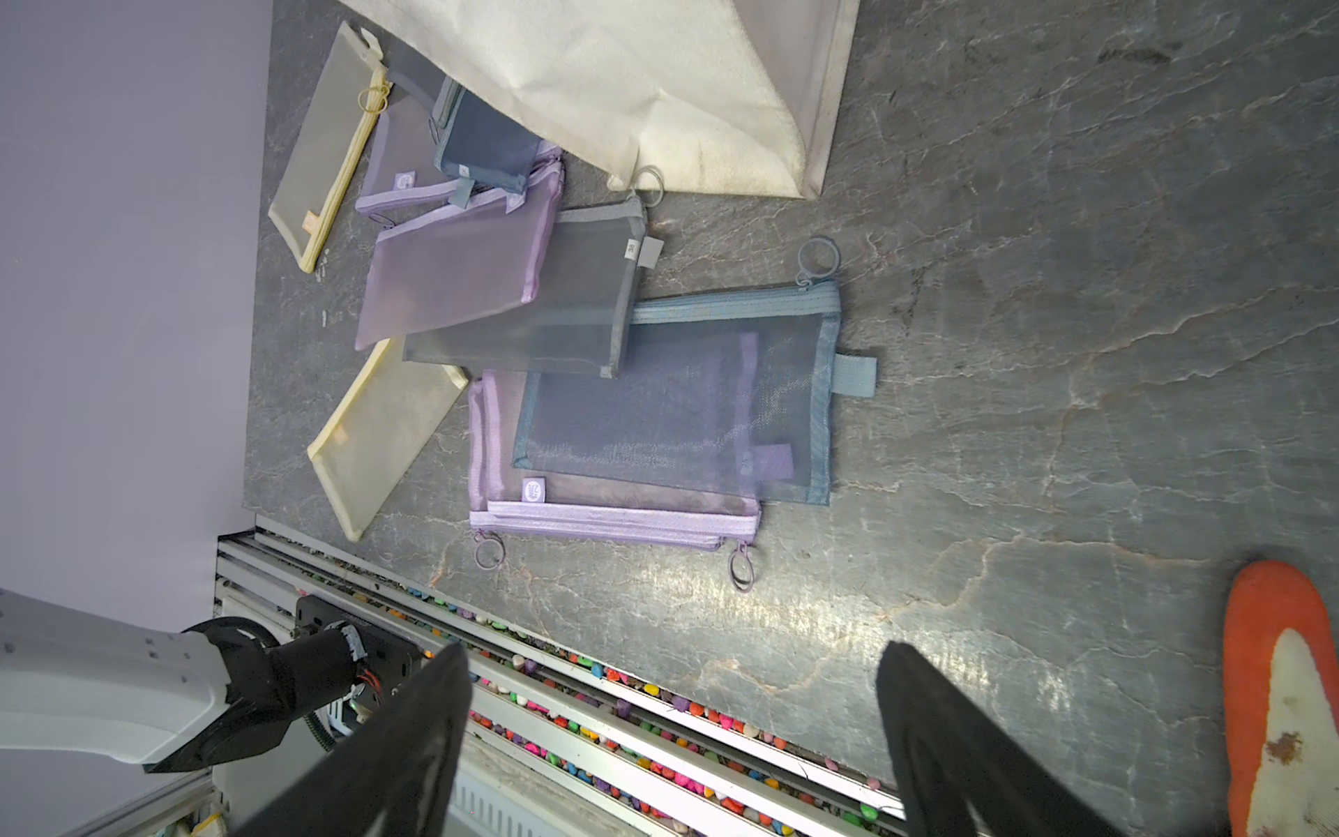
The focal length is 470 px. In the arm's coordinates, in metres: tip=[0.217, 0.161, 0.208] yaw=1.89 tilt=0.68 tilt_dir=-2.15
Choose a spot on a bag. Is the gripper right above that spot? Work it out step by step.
Bag: at (565, 333)
Spot straight below the gripper: (828, 517)
Gap right in the image ~ -0.165 m
Gap up in the image ~ 0.109 m
Image right, in the arm's axes = (cos(yaw), sin(yaw)) = (cos(1.89), sin(1.89)) = (-0.314, 0.949)
Image up, in the arm's axes = (-sin(yaw), cos(yaw)) = (-0.949, -0.314)
Move = gap right * image right + gap up * image up = -0.165 * (-0.314, 0.949) + 0.109 * (-0.949, -0.314) = (-0.052, -0.191) m
Target = tip + move = (0.217, 0.161) + (-0.052, -0.191) = (0.165, -0.030) m
Length of the move = sqrt((-0.052)**2 + (-0.191)**2) = 0.198 m
Lined up (within 0.02 m)? 0.198 >= 0.02, so no
